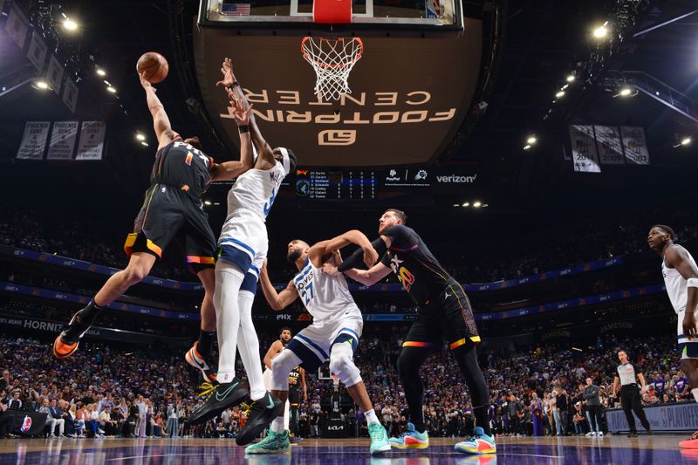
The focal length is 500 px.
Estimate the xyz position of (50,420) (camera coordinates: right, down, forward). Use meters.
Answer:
(-8.17, 5.15, 13.60)

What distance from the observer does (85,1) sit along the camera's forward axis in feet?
45.8

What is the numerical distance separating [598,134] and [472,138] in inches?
199

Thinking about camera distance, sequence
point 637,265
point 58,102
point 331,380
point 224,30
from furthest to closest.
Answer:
point 637,265 → point 331,380 → point 58,102 → point 224,30

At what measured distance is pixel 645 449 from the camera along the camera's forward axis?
4.54 meters

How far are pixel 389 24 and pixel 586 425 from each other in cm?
1341

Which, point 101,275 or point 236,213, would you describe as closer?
point 236,213

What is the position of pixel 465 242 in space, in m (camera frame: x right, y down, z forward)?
(8.52, 0.70, 36.41)

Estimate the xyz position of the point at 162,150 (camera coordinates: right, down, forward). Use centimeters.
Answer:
(-149, -66, 398)

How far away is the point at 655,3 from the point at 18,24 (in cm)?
1753

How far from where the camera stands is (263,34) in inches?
293

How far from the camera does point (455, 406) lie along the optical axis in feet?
65.7

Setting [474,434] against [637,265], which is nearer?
[474,434]

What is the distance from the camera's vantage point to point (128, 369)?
26.0m

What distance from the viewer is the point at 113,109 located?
1953cm

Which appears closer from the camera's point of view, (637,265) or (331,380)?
(331,380)

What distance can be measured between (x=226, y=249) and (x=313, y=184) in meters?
16.0

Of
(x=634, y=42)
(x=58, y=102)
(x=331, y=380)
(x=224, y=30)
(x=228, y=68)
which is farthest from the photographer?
(x=331, y=380)

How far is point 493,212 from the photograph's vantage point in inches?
1104

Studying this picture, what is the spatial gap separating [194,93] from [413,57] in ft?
17.5

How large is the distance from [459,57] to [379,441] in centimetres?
872

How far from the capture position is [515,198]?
23422mm

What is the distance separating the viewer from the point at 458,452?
4.47 meters
